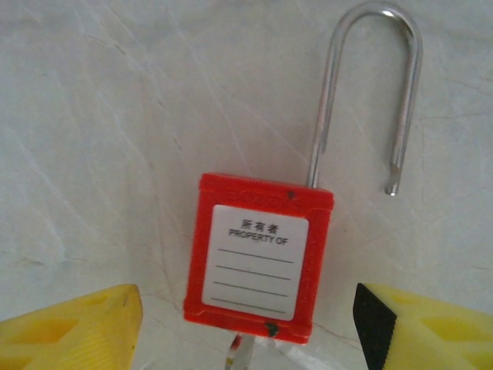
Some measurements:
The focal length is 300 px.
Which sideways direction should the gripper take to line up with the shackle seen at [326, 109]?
Right
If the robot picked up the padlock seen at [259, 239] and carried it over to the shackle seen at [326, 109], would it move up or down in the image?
Up
